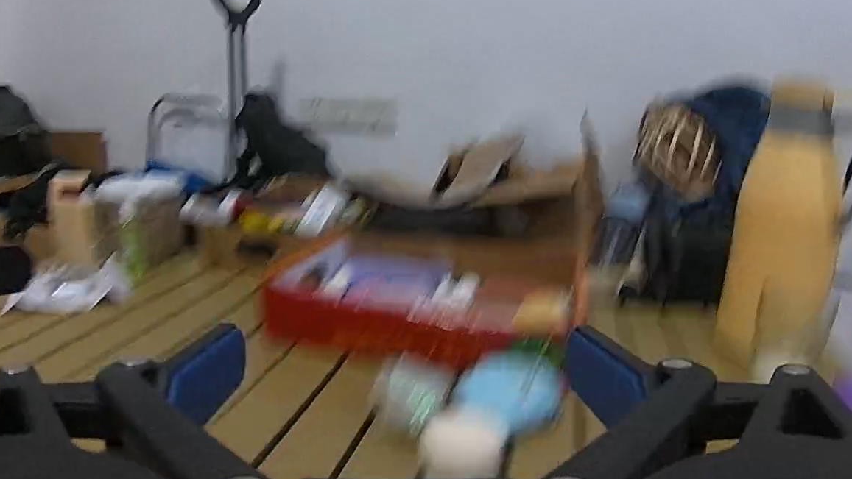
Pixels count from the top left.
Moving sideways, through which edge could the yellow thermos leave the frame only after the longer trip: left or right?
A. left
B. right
A
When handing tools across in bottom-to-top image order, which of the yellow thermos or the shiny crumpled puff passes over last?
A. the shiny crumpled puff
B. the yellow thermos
B
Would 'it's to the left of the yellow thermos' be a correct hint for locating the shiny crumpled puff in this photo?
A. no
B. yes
B
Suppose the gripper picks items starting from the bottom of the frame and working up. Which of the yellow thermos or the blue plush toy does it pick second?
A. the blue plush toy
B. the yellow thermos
B
